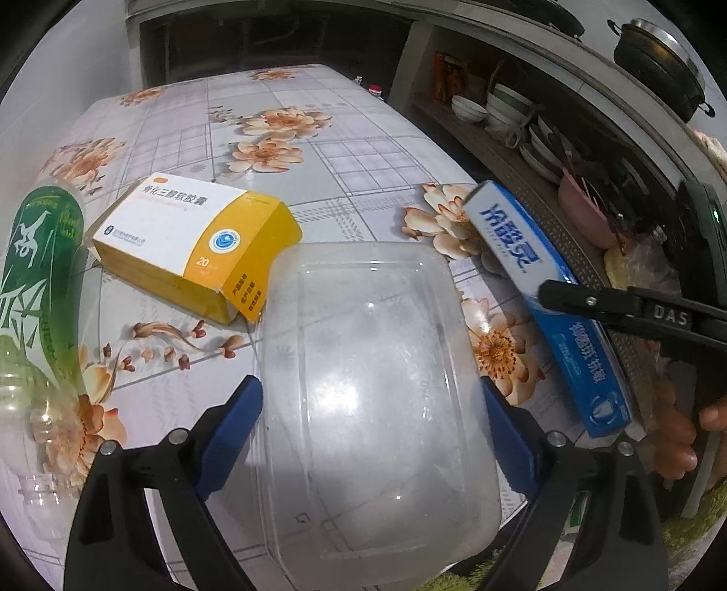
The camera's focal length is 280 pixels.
> The surface at column 385, row 222 and the surface at column 228, row 357: which of them is farther from the lens?
Between the surface at column 385, row 222 and the surface at column 228, row 357, the greater distance from the camera belongs to the surface at column 385, row 222.
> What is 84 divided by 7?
84 divided by 7 is 12.
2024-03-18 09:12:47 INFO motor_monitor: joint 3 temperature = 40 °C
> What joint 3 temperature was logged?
40 °C
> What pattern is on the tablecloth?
It has orange flowers and a grid of thin lines on a pale background.
> Is the camera closer to the tabletop @ column 318, row 149 than to the yellow box @ column 190, row 245? True or false?
false
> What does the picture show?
A gripper's view of a table with a flowery cover, holding a clear plastic container, a white and yellow box, a blue and white box and a green-labelled bottle, with bowls on a shelf to the right.
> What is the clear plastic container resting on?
The clear plastic container is resting on the table.
